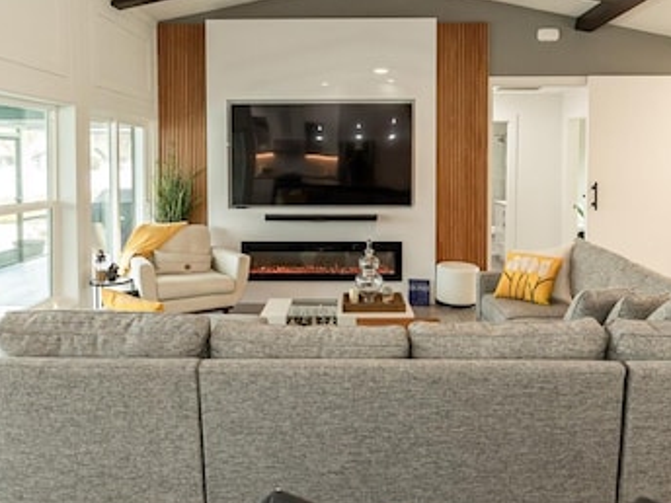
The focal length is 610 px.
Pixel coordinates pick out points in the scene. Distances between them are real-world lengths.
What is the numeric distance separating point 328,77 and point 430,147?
1232 millimetres

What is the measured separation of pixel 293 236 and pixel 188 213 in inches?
43.9

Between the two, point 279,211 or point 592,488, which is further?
point 279,211

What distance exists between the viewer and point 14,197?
410cm

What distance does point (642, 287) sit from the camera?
3.44 m

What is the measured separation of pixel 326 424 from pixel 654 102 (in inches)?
208

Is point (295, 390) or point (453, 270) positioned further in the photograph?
point (453, 270)

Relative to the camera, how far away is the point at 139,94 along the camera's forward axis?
5.88m

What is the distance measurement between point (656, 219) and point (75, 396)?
5.62 metres

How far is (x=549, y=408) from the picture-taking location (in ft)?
6.90

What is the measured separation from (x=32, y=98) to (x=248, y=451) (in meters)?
3.01

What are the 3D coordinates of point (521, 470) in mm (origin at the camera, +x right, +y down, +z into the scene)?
(635, 736, 2151)

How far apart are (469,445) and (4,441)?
5.28 feet

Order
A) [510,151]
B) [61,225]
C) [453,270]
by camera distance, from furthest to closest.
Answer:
[510,151], [453,270], [61,225]

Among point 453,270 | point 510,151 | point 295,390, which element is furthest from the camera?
point 510,151

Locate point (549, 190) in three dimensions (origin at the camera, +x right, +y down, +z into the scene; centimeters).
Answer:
(279, -82, 788)

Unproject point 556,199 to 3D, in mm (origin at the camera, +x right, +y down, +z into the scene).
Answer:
(2891, -688, 7874)

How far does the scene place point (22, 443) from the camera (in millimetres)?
2239

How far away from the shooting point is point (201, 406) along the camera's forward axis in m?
2.17

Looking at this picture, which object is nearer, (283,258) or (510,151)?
(283,258)

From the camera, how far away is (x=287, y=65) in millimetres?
5939

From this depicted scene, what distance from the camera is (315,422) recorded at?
2146 mm

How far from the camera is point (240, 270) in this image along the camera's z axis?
5344mm
